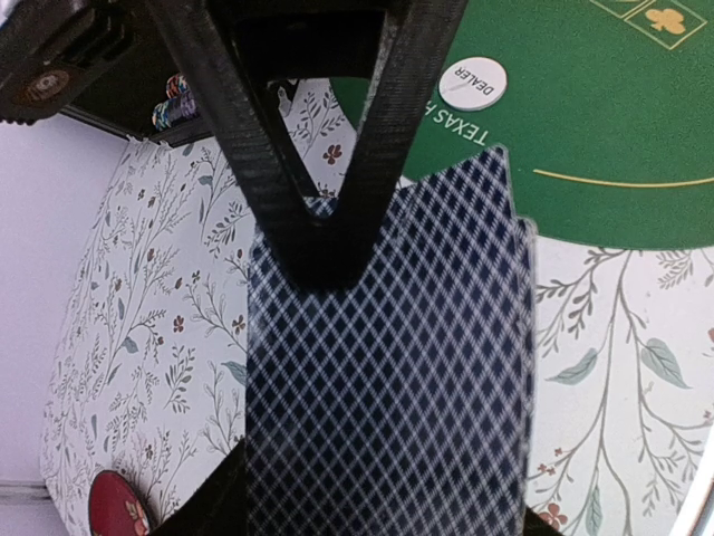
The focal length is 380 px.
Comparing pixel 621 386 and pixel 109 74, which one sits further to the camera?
pixel 109 74

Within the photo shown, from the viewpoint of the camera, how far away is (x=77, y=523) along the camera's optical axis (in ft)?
1.100

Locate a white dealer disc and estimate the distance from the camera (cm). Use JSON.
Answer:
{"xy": [473, 80], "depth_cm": 23.0}

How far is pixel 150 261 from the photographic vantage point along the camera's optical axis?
1.195ft

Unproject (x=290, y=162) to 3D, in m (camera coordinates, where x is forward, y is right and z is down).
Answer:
(0.076, -0.013, -0.021)

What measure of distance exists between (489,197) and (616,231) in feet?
0.514

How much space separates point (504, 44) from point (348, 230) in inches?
9.42

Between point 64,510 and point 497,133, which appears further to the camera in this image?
point 64,510

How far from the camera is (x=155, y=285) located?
34.8 centimetres

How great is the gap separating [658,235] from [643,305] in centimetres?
3.8

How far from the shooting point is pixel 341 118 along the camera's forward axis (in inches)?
11.11

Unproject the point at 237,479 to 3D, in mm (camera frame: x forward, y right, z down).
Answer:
(70, -25, 46)

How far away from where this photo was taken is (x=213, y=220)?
12.81 inches

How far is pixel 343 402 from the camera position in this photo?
0.202 ft

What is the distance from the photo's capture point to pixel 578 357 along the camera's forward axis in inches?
6.30

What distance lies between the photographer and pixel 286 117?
31.8cm

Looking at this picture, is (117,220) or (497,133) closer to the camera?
(497,133)

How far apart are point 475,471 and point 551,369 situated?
0.471 ft
